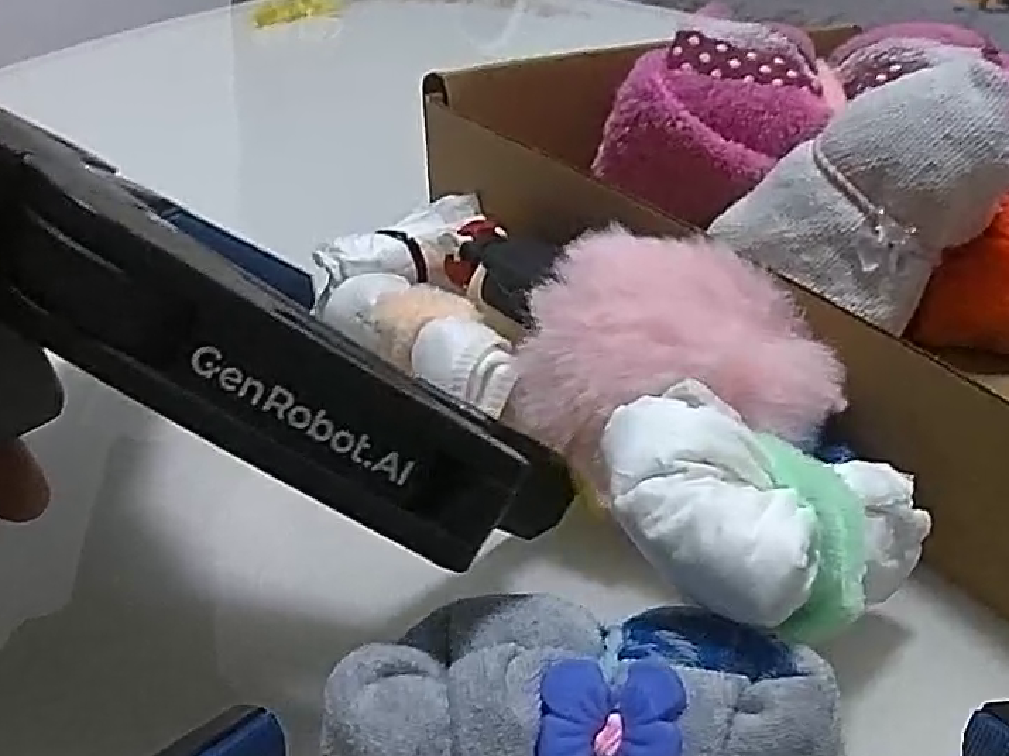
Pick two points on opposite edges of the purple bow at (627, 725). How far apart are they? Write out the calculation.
Physical size ≈ 1.8 cm
Endpoints: (540, 718), (681, 730)
Size in the image = √((681 - 540)² + (730 - 718)²) = 142 px
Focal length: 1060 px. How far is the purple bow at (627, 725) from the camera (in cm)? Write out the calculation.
Depth = focal length × physical size / size in the image = 1060 × 1.8 / 142 = 13.4 cm
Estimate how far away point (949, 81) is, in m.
0.243
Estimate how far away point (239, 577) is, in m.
0.200
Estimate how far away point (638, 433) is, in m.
0.152
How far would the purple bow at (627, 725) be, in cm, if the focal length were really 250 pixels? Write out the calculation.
Depth = focal length × physical size / size in the image = 250 × 1.8 / 142 = 3.2 cm
